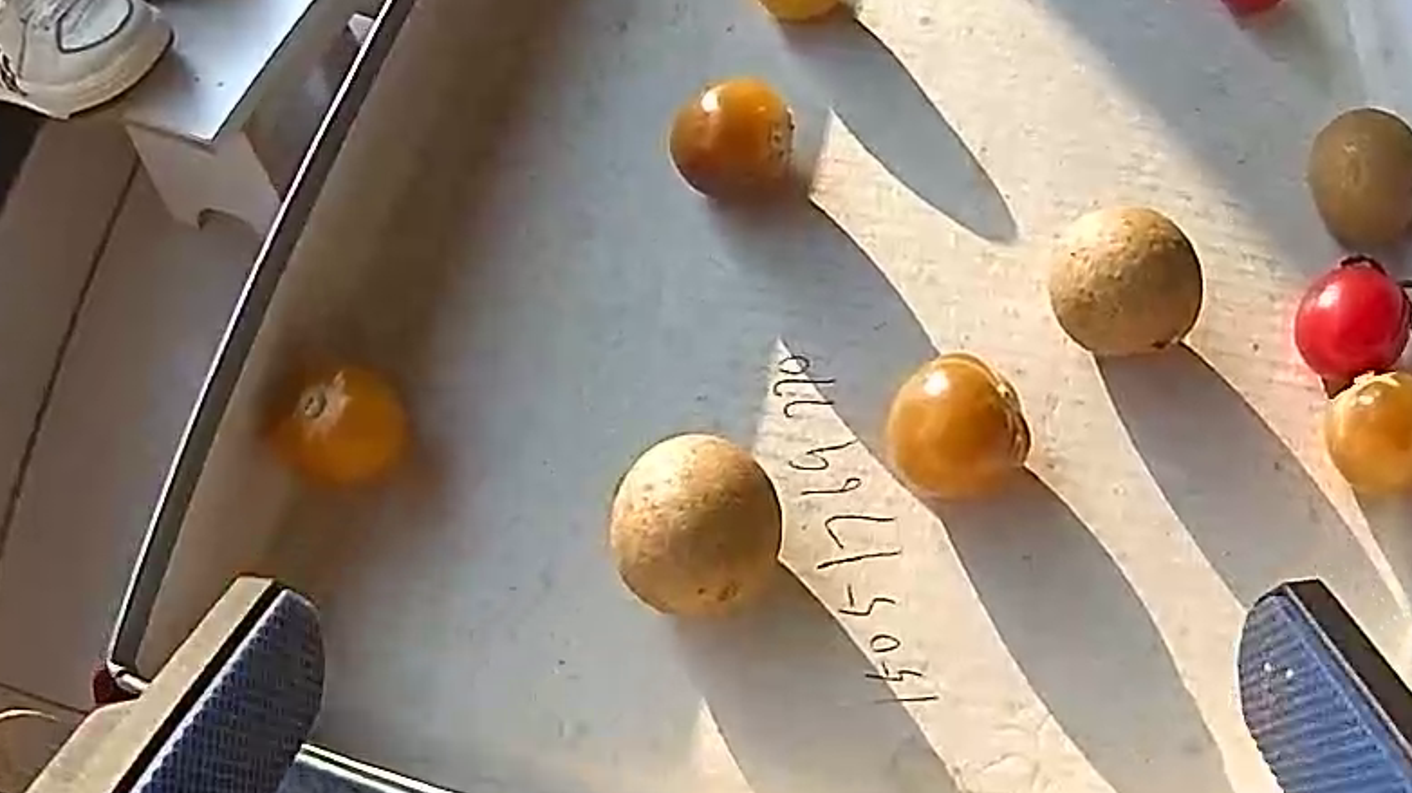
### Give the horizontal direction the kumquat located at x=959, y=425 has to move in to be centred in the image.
left

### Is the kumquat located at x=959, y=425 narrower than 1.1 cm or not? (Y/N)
N

